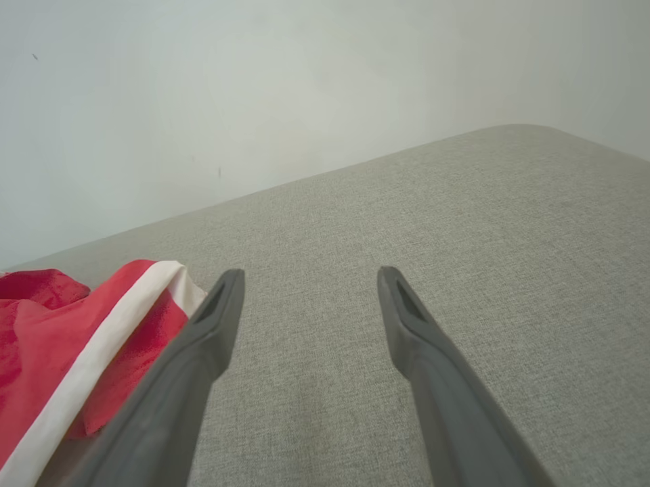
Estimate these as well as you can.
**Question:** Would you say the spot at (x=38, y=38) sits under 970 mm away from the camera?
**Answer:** yes

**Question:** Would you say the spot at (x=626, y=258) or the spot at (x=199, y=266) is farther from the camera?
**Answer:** spot at (x=199, y=266)

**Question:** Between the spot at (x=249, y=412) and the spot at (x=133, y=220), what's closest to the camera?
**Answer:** spot at (x=249, y=412)

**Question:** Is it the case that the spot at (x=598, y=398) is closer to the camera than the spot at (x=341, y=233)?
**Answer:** yes

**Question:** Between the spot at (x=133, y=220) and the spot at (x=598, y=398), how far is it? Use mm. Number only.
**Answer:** 700

